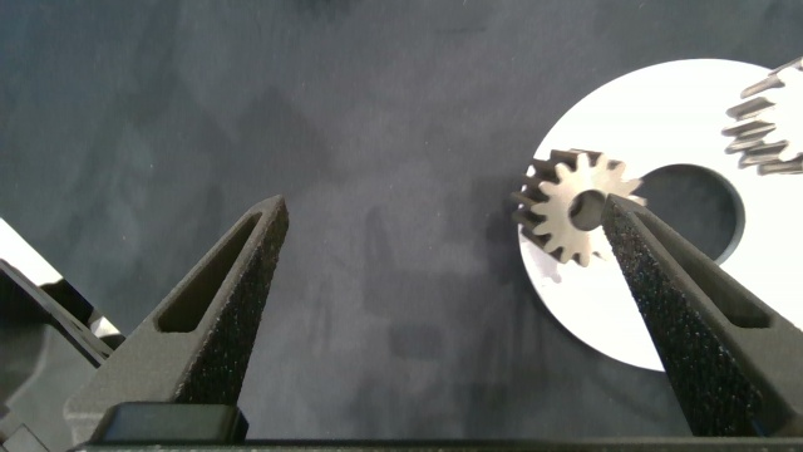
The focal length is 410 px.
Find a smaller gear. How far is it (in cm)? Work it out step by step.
Location: (570, 181)
Endpoints: (546, 250), (605, 156)
Apparent size = √((605 − 546)² + (250 − 156)²) = 111 px
Actual size ≈ 4.2 cm
Distance from the camera = focal length × actual size / apparent size = 410 × 4.2 / 111 = 15.5 cm
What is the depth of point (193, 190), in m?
0.257
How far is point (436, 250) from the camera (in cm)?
21.8
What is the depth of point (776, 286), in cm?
16.9
